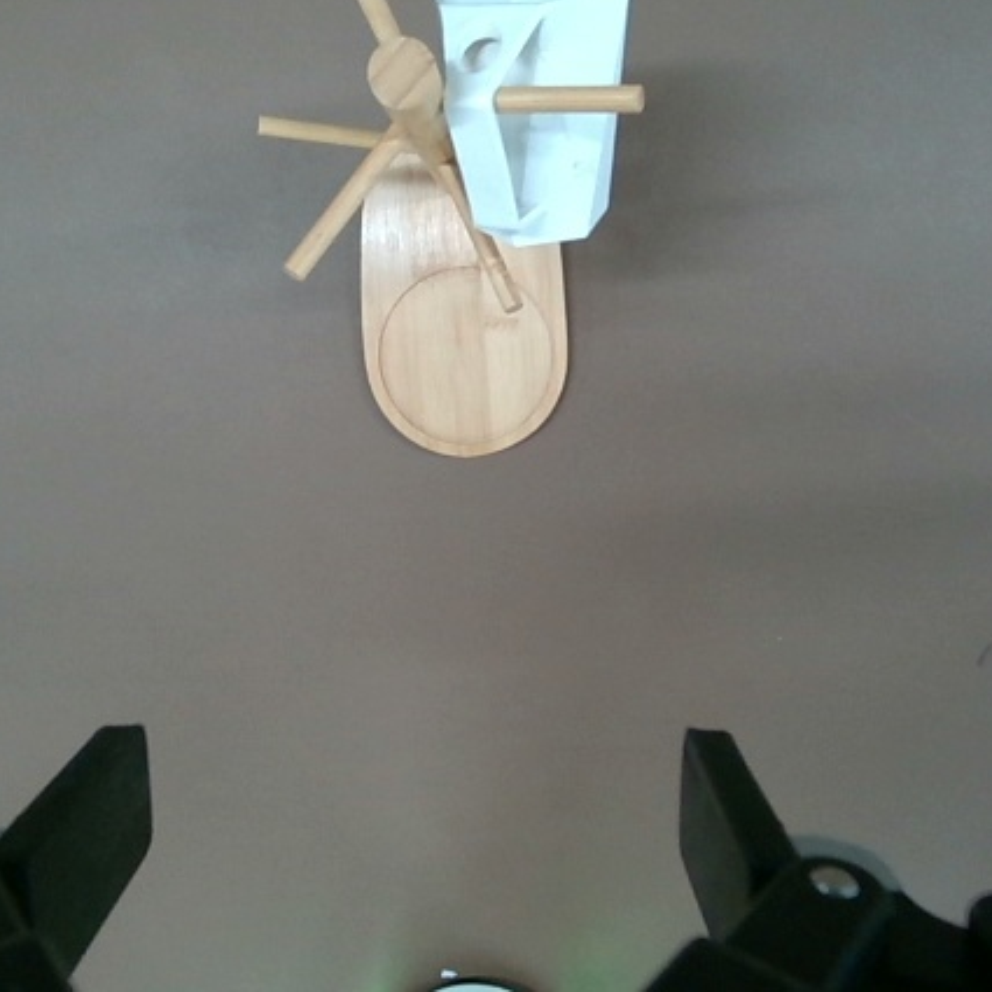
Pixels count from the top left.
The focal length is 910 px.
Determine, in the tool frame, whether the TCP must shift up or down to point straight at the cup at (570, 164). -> up
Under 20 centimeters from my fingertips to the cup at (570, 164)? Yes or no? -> no
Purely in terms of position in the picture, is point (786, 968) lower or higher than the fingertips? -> lower
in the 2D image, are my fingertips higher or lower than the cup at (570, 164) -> lower
